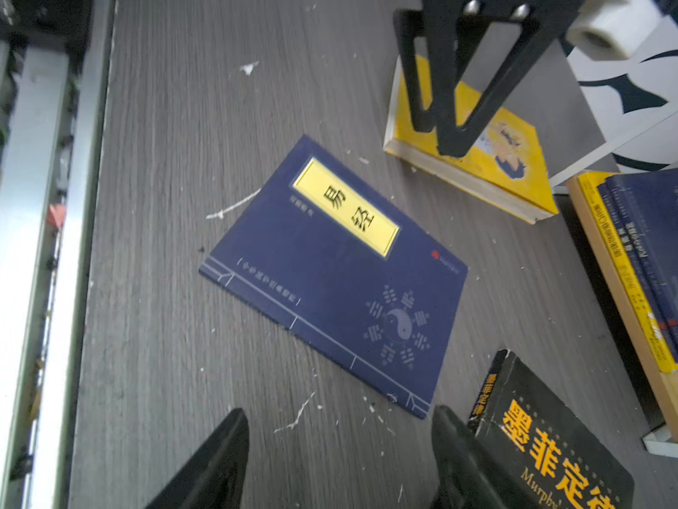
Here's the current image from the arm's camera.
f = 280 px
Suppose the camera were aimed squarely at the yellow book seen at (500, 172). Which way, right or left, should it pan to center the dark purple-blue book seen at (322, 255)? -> Left
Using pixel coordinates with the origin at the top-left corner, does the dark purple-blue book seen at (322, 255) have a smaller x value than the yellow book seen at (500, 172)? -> Yes
